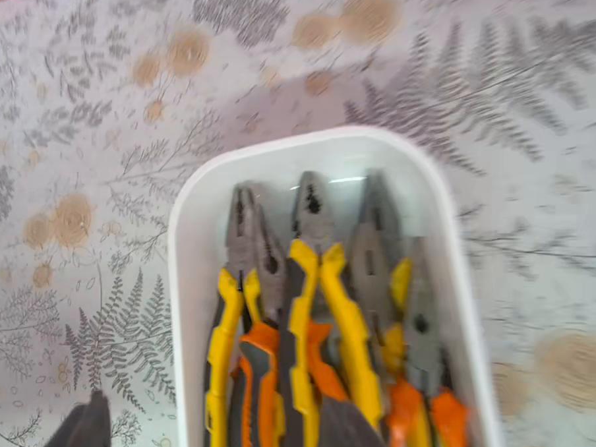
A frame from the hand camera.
how far away is point x=148, y=194 from point x=375, y=224
[a] 371 mm
[b] 179 mm

[b]

Estimate the real-world distance between point x=315, y=118 and point x=319, y=184.
[a] 54 mm
[b] 92 mm
[c] 32 mm

[a]

Estimate depth: point x=375, y=224.
[a] 291 mm
[b] 174 mm
[c] 62 mm
[d] 104 mm

[a]

how far point x=274, y=95 from point x=146, y=442
[a] 262 mm
[b] 173 mm

[a]

